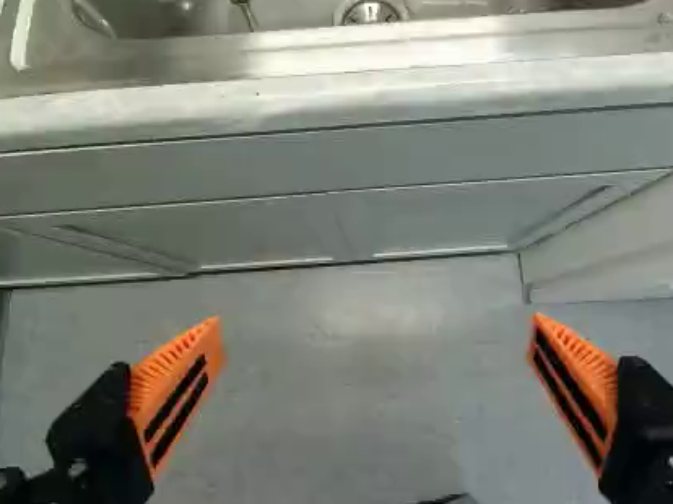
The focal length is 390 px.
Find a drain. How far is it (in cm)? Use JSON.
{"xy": [366, 5], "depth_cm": 56.3}
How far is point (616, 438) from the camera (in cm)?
11.5
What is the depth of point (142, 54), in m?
0.304
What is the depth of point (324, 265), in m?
1.107
